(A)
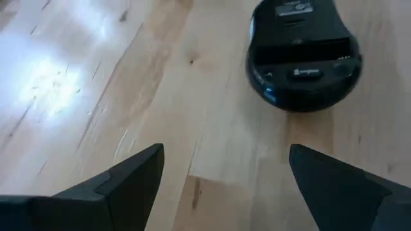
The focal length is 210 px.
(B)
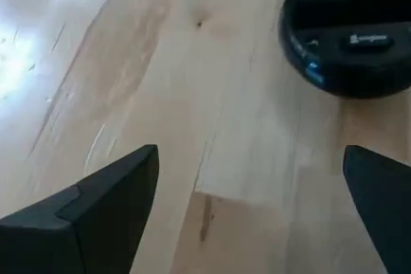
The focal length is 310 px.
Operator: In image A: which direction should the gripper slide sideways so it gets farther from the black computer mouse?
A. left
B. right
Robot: A. left
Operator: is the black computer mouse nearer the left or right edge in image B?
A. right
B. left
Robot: A. right
